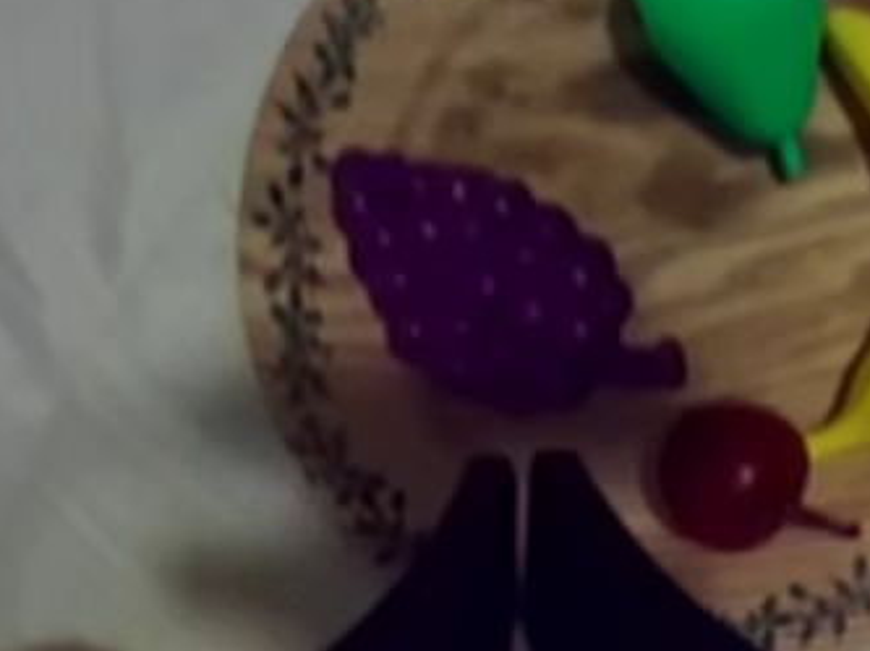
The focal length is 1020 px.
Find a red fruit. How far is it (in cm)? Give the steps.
Location: (735, 464)
Edges: (658, 486), (808, 466)
Apparent size = sqrt((808 - 658)^2 + (486 - 466)^2) = 151 px
True size: about 4.9 cm
Depth = focal length * true size / apparent size = 1020 * 4.9 / 151 = 33.1 cm
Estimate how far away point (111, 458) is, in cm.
38.4
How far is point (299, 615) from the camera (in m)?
0.370
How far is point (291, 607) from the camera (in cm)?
37.1
